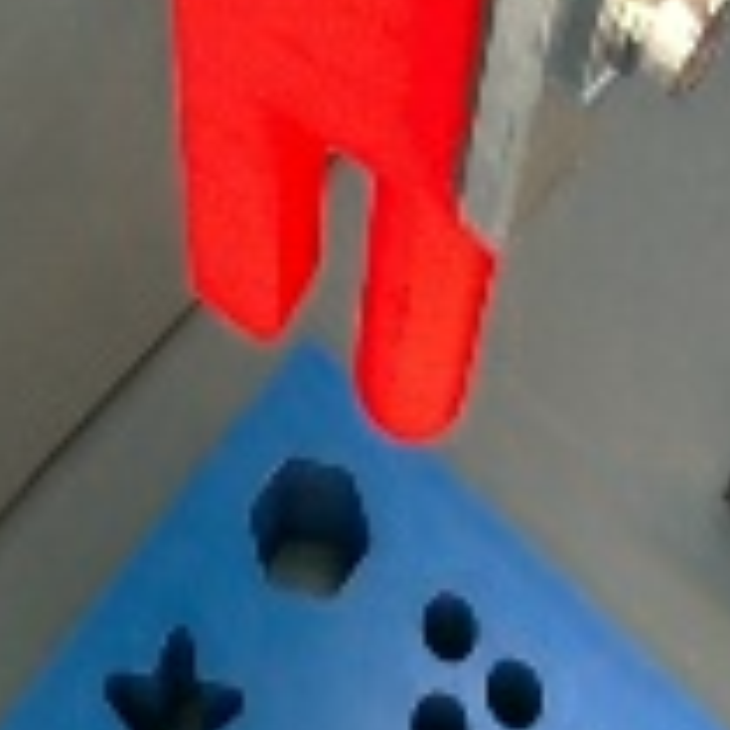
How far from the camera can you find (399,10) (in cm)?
12.9

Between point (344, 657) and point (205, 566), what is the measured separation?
0.05 m

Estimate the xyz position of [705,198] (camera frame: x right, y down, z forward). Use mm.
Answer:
(162, -61, 530)

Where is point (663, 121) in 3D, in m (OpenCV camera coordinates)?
(0.148, -0.092, 0.549)

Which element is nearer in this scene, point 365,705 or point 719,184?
point 365,705

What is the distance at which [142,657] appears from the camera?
0.37 metres

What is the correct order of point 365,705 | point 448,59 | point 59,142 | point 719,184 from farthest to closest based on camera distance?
1. point 719,184
2. point 59,142
3. point 365,705
4. point 448,59

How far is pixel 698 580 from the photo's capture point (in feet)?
1.47

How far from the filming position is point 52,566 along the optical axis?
0.43m

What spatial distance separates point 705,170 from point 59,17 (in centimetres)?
31.1

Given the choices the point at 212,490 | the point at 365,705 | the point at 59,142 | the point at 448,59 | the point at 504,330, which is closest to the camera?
the point at 448,59

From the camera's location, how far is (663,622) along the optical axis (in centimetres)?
43.9

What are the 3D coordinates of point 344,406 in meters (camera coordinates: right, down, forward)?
(-0.008, 0.011, 0.412)

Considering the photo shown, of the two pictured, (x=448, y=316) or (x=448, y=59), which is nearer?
(x=448, y=59)

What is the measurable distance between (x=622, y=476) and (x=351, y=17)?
35.3 cm

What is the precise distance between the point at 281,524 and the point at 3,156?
0.15 metres

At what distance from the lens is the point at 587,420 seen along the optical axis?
1.558ft

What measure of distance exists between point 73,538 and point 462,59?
0.34 meters

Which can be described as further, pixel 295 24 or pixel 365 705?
pixel 365 705

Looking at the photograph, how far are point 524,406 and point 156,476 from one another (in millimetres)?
158

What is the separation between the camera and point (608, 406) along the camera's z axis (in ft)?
1.57

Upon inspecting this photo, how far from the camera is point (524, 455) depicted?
46.6 cm

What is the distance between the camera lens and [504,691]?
389 mm
